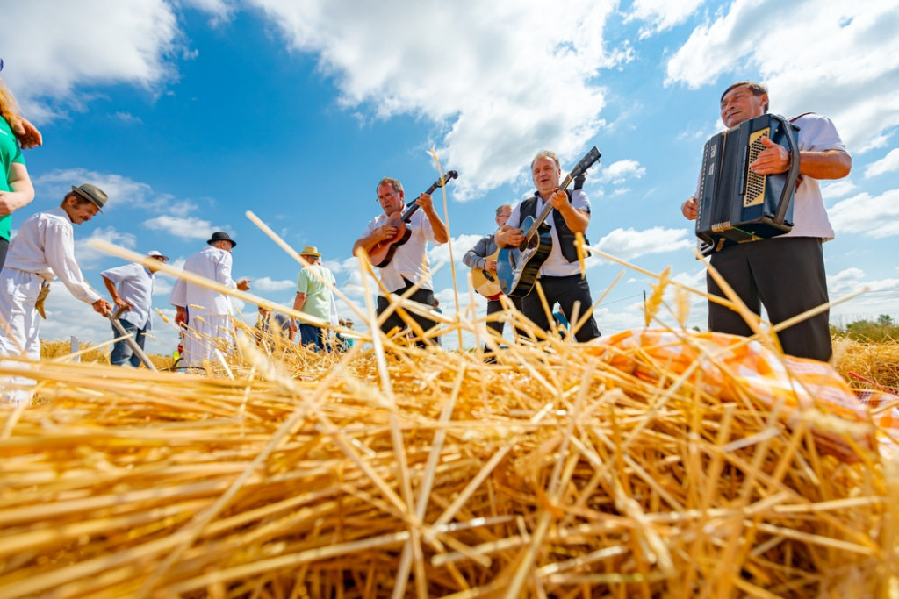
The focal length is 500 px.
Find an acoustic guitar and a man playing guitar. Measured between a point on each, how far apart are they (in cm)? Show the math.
Acoustic guitar: pixel (534, 241), depth ≈ 388.6 cm
Man playing guitar: pixel (563, 247), depth ≈ 362.3 cm
Gap across the image ≈ 17.9 cm
Depth gap = 388.6 − 362.3 = 26.3 cm
Total distance = √(gap across the image² + depth gap²) = √(17.9² + 26.3²) = 31.8 cm
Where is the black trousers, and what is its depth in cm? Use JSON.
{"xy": [776, 291], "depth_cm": 248.1}
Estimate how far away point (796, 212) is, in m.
2.590
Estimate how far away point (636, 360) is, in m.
1.270
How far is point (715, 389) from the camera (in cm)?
119.9
